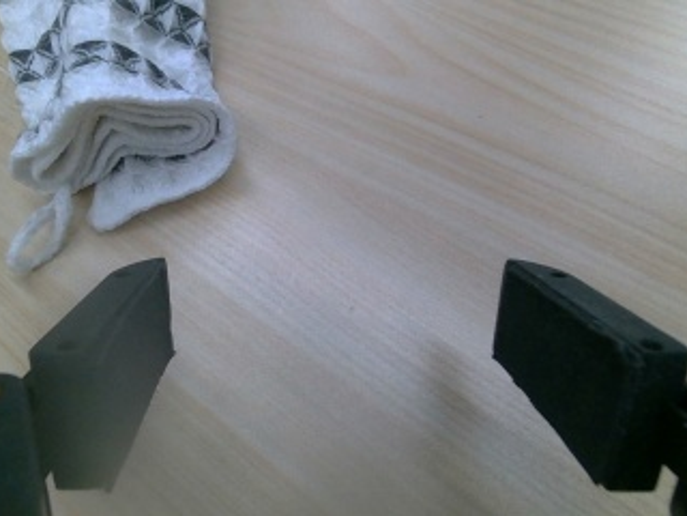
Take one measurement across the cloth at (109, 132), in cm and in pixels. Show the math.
Physical size ~ 6.2 cm
Edges: (20, 136), (232, 128)
Apparent size = sqrt((232 - 20)**2 + (136 - 128)**2) = 212 px
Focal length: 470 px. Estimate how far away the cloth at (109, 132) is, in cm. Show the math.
Depth = focal length * physical size / apparent size = 470 * 6.2 / 212 = 13.7 cm
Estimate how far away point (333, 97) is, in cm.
16.6
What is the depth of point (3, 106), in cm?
17.6
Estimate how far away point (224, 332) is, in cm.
13.3
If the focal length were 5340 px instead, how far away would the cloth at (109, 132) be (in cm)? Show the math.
Depth = focal length * physical size / apparent size = 5340 * 6.2 / 212 = 156.2 cm
